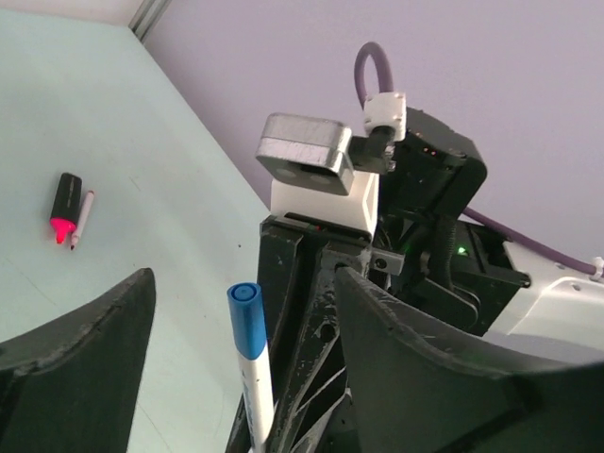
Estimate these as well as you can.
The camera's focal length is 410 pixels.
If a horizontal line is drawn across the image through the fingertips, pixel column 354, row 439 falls below it.
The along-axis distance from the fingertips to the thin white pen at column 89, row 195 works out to 25.2 cm.
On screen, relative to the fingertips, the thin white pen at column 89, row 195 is higher.
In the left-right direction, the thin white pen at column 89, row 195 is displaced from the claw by 18.9 cm to the left.
